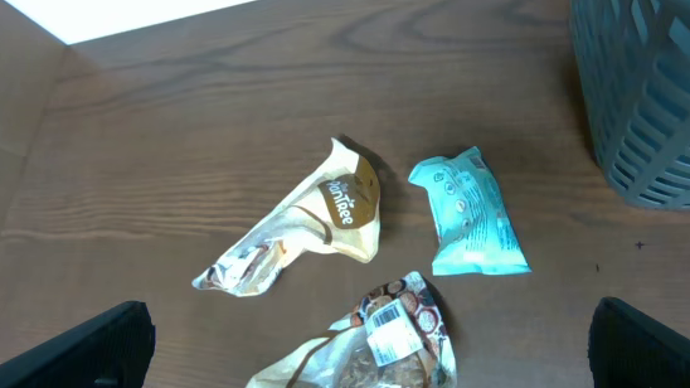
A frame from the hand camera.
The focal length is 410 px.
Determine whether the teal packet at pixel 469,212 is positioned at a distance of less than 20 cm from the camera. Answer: No.
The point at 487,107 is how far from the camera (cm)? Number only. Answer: 41.8
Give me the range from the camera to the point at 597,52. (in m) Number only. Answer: 0.284
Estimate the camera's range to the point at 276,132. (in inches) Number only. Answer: 19.5
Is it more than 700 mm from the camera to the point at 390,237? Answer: No.
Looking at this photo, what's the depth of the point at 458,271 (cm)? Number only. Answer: 34.7
